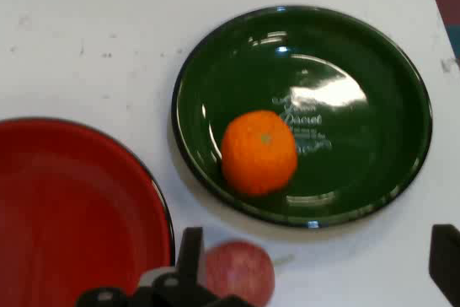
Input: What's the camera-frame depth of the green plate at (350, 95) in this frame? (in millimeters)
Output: approximately 482mm
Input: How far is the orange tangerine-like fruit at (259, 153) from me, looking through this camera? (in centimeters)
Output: approximately 40.2cm
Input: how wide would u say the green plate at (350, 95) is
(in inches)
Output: approximately 8.7in
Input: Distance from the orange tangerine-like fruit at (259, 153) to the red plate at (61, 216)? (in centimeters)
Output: approximately 17.2cm
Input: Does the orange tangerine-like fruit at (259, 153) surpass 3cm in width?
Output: yes
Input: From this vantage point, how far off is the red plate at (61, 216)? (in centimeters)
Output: approximately 42.3cm
